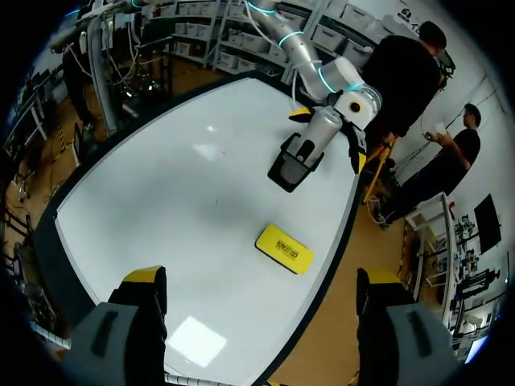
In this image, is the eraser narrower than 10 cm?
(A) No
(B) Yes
B
